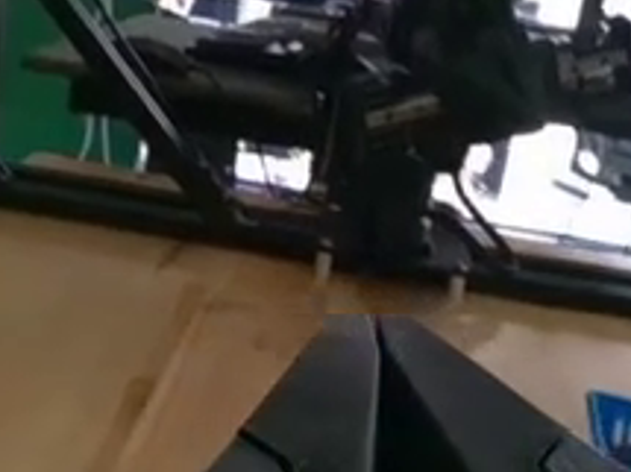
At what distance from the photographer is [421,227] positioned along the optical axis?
0.762 m

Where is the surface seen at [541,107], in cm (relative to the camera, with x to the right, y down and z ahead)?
(13.9, -8.0, 58.7)

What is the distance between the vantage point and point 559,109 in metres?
0.607

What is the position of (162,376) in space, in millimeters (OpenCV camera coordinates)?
(-87, 80, 548)

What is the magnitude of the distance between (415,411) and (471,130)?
53.9 centimetres

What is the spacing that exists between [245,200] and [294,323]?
0.672 ft

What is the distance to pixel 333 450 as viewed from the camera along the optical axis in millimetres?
72

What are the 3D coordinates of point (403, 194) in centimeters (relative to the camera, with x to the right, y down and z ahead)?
(6.9, -3.3, 75.4)

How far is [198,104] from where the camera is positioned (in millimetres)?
1122

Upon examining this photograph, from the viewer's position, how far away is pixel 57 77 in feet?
3.652

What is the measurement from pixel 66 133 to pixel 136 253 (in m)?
0.453

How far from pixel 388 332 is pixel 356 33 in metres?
0.816

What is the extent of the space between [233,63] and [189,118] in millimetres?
143

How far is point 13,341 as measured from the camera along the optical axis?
21.94 inches

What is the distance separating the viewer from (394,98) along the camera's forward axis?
2.074 ft

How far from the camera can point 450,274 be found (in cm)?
75.4

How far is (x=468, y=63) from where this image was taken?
0.600 meters
